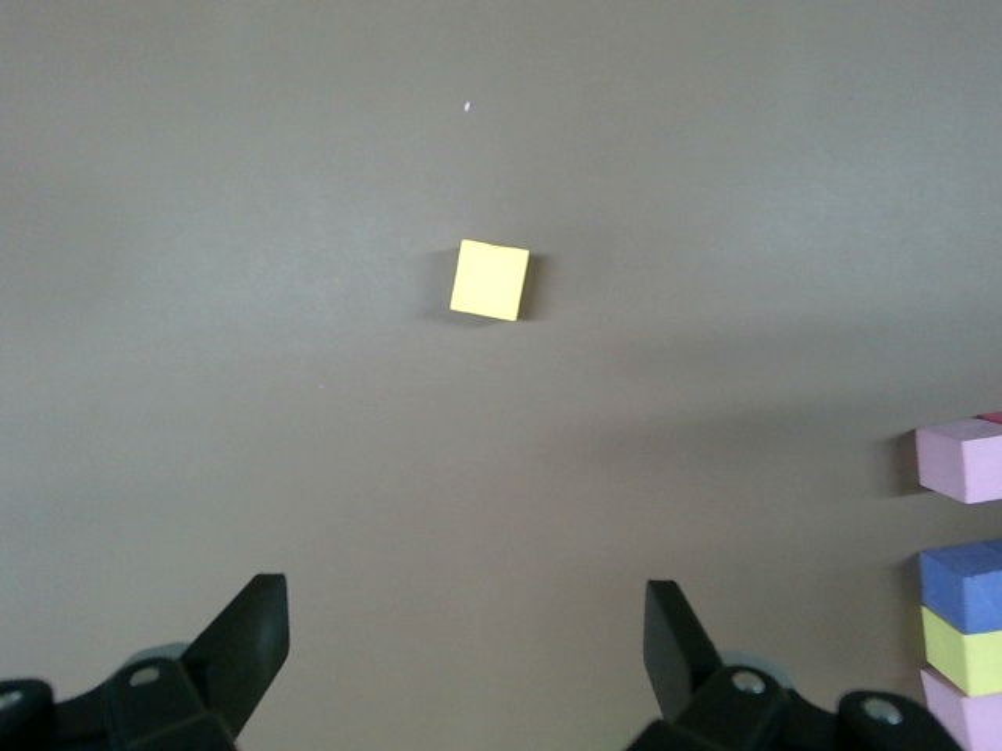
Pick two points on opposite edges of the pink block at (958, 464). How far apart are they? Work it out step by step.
Actual span: about 7.7 cm
Endpoints: (958, 421), (958, 499)
Span in pixels = 499 - 421 = 78 px
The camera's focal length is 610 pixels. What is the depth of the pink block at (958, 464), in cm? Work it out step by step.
Depth = focal length * actual span / span in pixels = 610 * 7.7 / 78 = 60.2 cm
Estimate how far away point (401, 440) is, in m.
0.615
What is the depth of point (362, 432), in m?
0.616
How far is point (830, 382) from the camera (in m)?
0.595
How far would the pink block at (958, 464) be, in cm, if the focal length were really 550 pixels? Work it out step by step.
Depth = focal length * actual span / span in pixels = 550 * 7.7 / 78 = 54.3 cm
